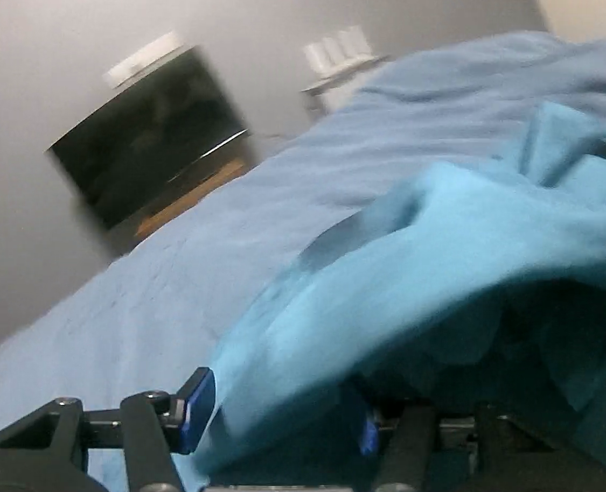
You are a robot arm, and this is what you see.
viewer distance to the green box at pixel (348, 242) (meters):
Not in frame
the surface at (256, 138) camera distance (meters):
1.8
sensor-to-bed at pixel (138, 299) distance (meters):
0.6
